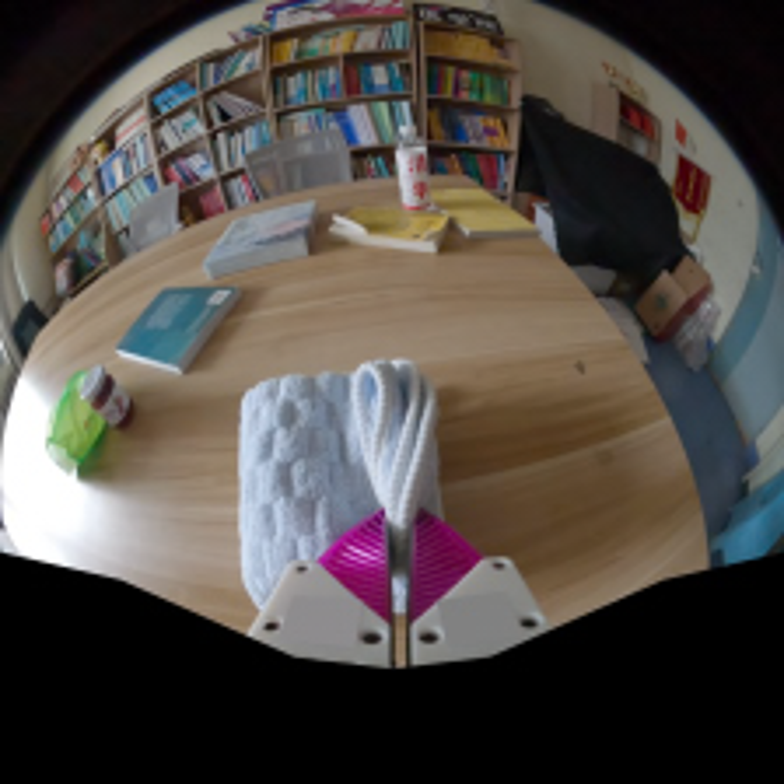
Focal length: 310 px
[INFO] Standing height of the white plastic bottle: 20.2 centimeters
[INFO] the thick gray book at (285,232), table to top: 4.5 centimeters
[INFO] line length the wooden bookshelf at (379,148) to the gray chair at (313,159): 54.9 centimeters
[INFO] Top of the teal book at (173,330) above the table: 2.0 centimeters
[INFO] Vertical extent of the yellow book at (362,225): 4.1 centimeters
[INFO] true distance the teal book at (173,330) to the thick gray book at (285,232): 26.4 centimeters
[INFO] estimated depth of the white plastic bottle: 44.7 centimeters
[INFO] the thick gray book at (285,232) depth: 48.2 centimeters
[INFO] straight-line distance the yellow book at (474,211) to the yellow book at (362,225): 25.3 centimeters
